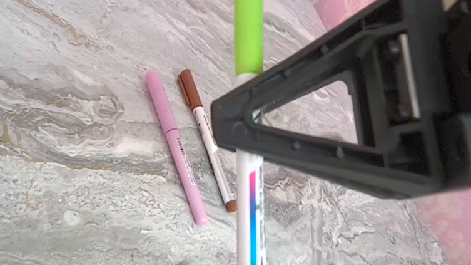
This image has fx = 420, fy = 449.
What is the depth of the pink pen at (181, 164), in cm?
35.6
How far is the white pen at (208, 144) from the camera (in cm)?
38.6
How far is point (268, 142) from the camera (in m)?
0.155
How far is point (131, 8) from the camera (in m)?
0.423
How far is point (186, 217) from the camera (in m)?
0.339
